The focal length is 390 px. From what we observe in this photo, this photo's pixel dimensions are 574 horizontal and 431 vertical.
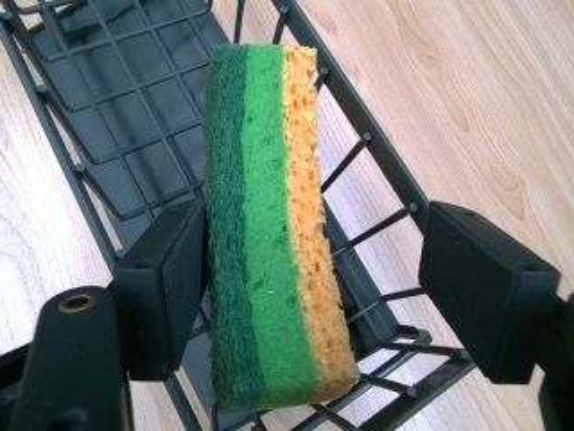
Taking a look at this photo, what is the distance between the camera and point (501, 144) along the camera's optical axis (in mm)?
270

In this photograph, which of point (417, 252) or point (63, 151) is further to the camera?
point (417, 252)

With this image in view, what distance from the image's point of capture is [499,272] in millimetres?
72

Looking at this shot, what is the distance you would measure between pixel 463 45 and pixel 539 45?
69mm

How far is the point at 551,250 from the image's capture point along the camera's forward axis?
0.833 feet

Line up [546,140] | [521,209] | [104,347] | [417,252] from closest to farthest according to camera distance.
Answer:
[104,347]
[417,252]
[521,209]
[546,140]

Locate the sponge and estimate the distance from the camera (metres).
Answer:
(277,234), 0.094 metres

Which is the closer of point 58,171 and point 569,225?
point 58,171

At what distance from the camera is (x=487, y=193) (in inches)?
10.08

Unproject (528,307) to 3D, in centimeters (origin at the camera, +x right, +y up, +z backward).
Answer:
(4.3, -1.6, -6.9)

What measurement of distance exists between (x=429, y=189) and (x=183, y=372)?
0.583 ft

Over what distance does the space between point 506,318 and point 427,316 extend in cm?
16.2

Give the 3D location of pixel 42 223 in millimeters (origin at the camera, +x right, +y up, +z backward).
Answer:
(-123, -4, -193)

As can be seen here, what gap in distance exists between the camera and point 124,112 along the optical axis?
18.5 centimetres

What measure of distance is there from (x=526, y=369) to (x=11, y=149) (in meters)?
0.24

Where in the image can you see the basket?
[110,108]

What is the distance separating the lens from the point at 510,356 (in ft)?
0.24

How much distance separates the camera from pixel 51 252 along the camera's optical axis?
0.624ft

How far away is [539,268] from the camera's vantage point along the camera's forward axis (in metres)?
0.07
